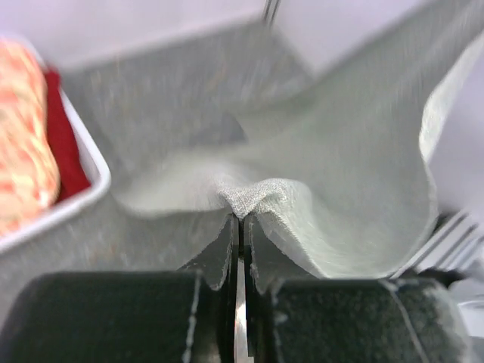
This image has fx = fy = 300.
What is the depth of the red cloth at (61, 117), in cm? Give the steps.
Actual span ≈ 21.6 cm
Opposite edges: (55, 71), (73, 194)
Span in pixels = √((73 - 55)² + (194 - 71)²) = 124 px
Distance = focal length · actual span / span in pixels = 300 · 21.6 / 124 = 52.3 cm
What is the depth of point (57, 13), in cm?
53.6
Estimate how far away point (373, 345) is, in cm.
2.9
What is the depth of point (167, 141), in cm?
64.0
